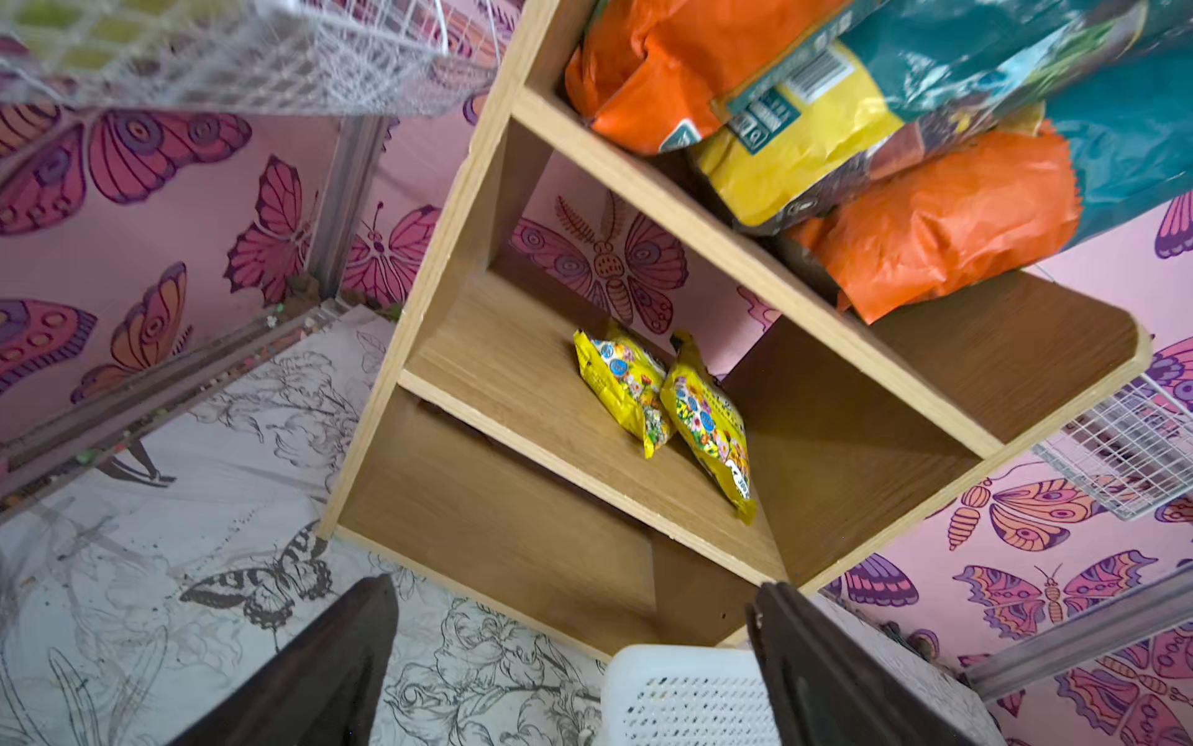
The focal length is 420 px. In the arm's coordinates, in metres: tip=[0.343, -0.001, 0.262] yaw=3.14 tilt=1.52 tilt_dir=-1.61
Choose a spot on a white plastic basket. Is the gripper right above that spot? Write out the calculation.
White plastic basket: at (399, 58)
Where the gripper would land: below the image
Error right in the image ≈ -0.128 m
Error up in the image ≈ 0.187 m
Image right, in the arm's axes = (cos(yaw), sin(yaw)) = (cos(3.14), sin(3.14)) = (-1.000, 0.002)
Image up, in the arm's axes = (-sin(yaw), cos(yaw)) = (-0.002, -1.000)
Move = error right × image right + error up × image up = -0.128 × (-1.000, 0.002) + 0.187 × (-0.002, -1.000) = (0.128, -0.187) m
Goal = tip + move = (0.343, -0.001) + (0.128, -0.187) = (0.471, -0.188) m
Length of the move = √(0.128² + (-0.187)²) = 0.227 m
Lined up (within 0.02 m)? 0.227 ≥ 0.02, so no
